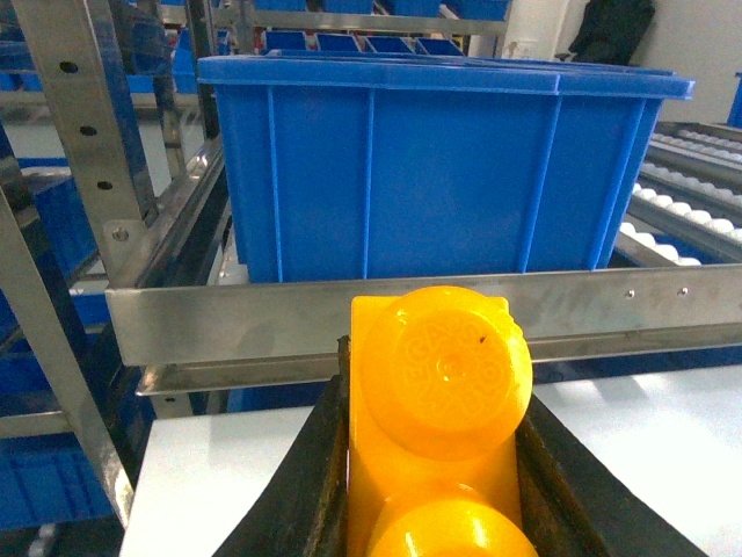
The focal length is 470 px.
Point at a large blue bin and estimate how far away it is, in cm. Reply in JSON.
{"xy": [410, 165], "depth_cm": 34.0}
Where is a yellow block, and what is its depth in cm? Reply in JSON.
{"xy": [442, 374], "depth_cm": 7.0}
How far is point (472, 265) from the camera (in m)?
0.39
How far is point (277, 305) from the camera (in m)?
0.37
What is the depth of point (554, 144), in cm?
35.2
